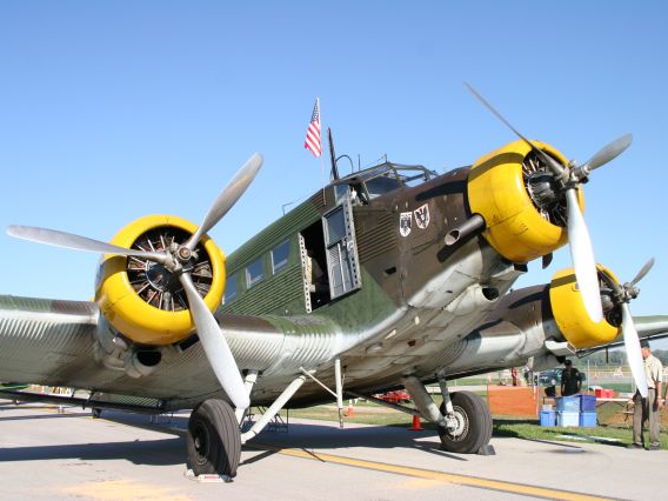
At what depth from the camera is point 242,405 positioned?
8.01m

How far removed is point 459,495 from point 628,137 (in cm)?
464

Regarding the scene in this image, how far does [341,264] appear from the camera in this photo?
980cm

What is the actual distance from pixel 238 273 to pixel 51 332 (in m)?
5.04

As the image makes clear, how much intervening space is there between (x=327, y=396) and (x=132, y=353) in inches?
166

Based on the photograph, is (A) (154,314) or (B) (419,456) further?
(B) (419,456)

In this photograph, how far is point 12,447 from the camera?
1234 centimetres

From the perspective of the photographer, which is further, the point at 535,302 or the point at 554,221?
the point at 535,302

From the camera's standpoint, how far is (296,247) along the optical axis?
35.8 ft

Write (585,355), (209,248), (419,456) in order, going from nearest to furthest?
(209,248) < (419,456) < (585,355)

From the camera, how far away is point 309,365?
9620 millimetres

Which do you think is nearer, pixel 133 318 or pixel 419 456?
pixel 133 318

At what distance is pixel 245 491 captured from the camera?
7.38m

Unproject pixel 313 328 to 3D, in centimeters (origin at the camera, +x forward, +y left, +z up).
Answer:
(946, 30, -113)

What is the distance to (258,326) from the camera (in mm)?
8988

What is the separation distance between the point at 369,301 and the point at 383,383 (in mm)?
2611

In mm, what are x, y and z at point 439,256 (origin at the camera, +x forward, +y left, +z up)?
(8377, -1353, -83)

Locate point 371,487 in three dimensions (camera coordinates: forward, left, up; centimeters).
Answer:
(739, -42, -268)

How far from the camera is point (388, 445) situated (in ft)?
39.3

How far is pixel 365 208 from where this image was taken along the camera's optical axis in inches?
376

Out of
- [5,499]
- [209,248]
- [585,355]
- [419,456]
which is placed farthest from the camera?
[585,355]

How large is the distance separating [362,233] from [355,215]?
331 millimetres

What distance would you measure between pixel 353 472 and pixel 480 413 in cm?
281
